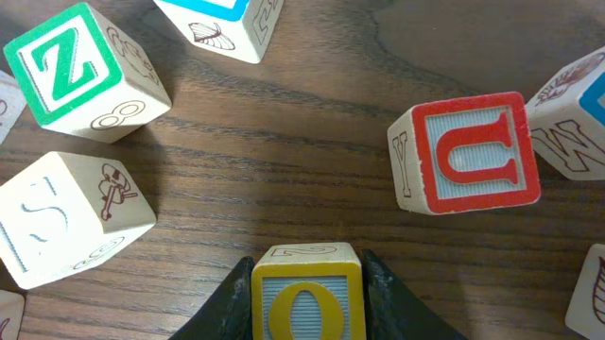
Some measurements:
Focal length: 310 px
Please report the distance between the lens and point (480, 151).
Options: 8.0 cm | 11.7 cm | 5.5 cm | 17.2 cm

8.0 cm

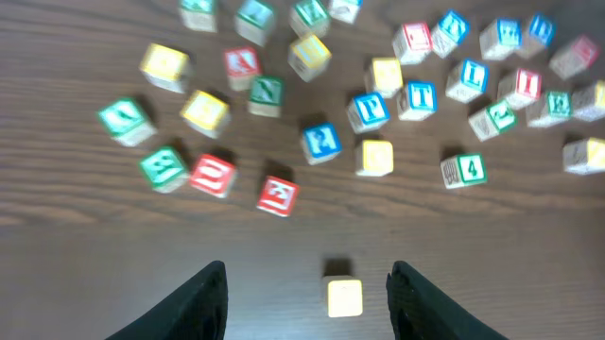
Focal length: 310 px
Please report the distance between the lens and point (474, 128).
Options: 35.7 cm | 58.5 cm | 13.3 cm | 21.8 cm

35.7 cm

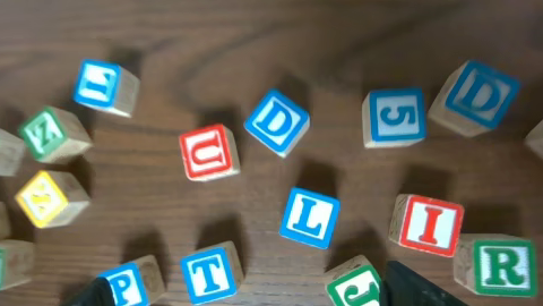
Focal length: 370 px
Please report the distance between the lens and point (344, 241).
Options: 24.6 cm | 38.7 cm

24.6 cm

